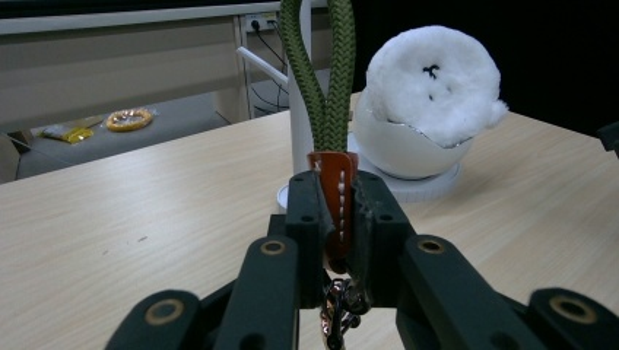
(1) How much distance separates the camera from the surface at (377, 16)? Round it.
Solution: 127 cm
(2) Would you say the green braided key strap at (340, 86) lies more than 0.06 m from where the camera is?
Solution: yes
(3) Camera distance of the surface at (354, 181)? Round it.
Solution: 10 cm
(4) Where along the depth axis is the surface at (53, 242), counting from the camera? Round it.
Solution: 30 cm
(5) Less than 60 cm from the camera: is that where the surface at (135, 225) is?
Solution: yes
